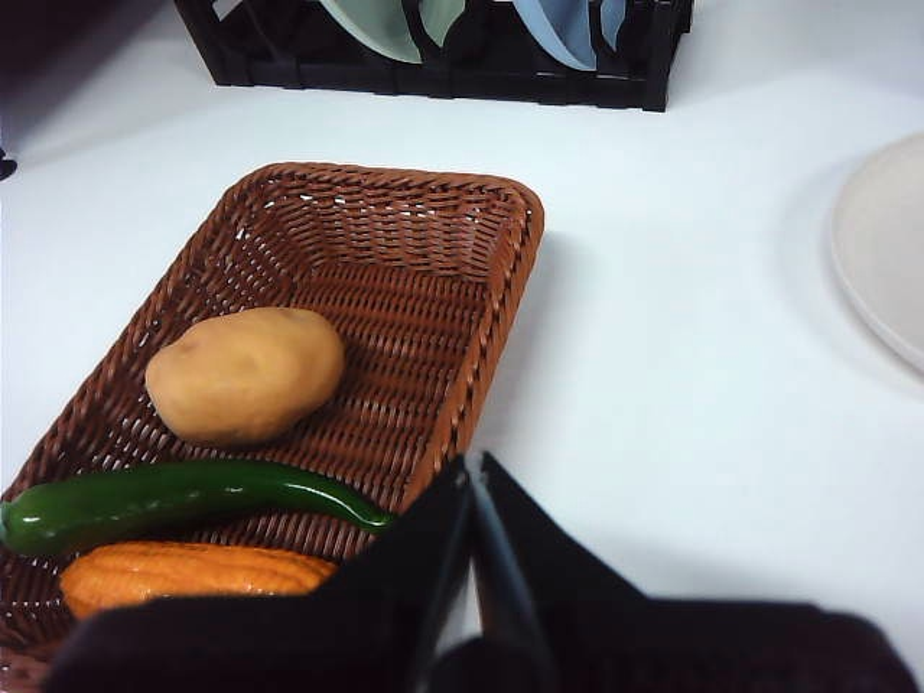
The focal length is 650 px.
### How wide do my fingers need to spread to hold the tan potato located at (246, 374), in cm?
6.3

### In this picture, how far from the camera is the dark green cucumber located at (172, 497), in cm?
28.2

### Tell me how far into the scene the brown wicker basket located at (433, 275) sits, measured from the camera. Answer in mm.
396

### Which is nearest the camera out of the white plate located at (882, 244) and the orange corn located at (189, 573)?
orange corn

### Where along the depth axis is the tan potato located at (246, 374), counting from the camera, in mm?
297

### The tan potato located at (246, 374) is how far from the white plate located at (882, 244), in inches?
13.6

